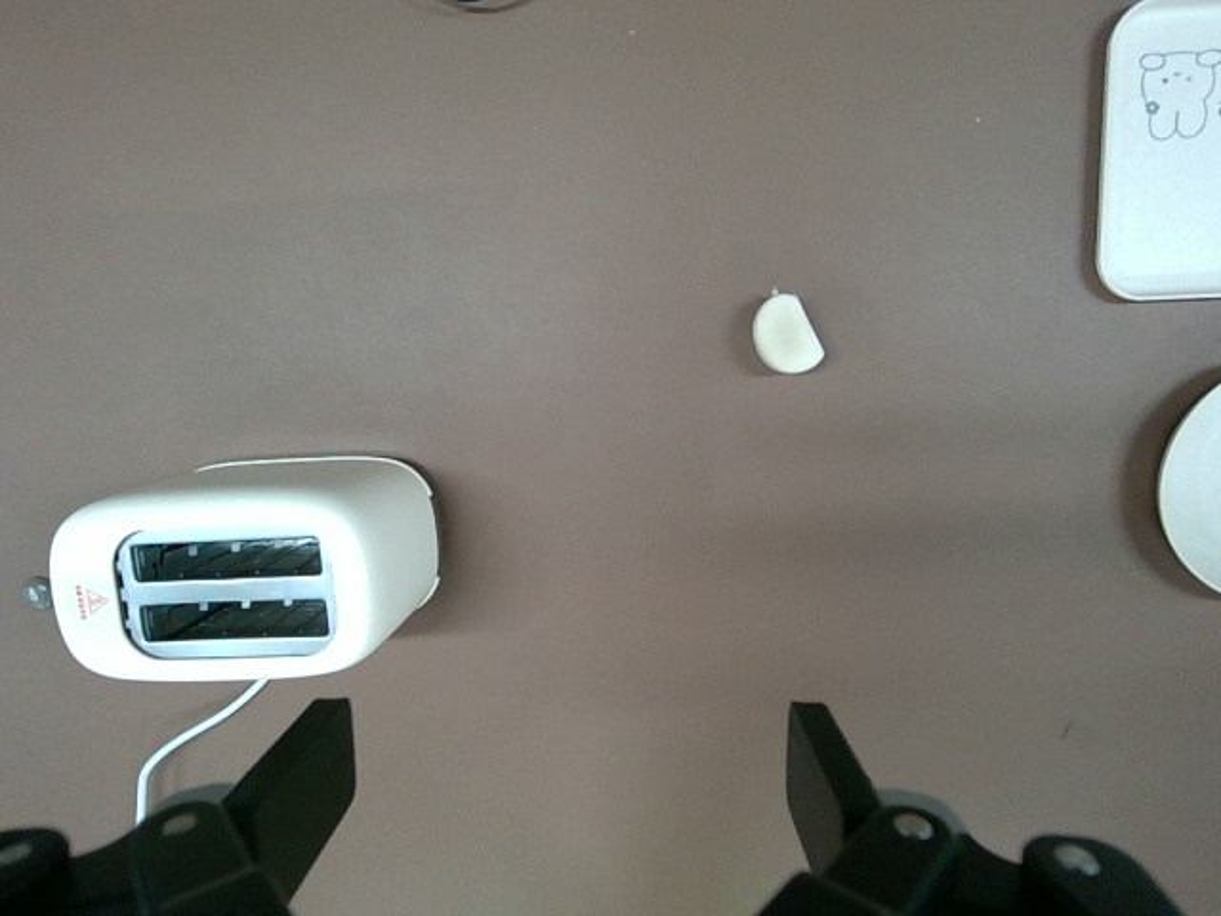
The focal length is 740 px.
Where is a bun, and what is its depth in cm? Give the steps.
Pixel: (786, 336)
Endpoints: (765, 300), (802, 373)
Span in the image = sqrt((802 - 765)^2 + (373 - 300)^2) = 82 px
Actual span: about 6.4 cm
Depth = focal length * actual span / span in the image = 740 * 6.4 / 82 = 57.8 cm
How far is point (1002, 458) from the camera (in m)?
0.604
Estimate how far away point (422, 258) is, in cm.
59.9
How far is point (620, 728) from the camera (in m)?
0.648
